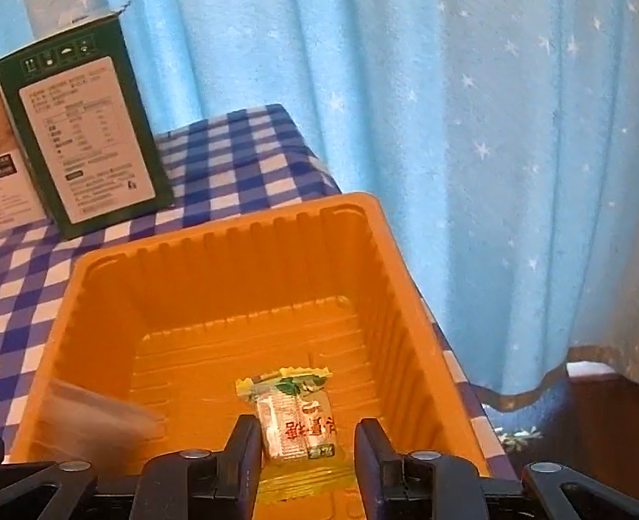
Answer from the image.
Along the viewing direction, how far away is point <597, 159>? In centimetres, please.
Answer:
Approximately 83.1cm.
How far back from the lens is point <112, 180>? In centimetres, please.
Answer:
Approximately 51.4cm.
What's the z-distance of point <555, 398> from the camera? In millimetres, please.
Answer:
Approximately 1157mm.
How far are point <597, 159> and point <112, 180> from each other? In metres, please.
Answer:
Approximately 0.744m.
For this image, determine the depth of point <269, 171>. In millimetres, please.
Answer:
Approximately 571mm.
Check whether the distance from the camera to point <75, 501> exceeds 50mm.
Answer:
Yes.
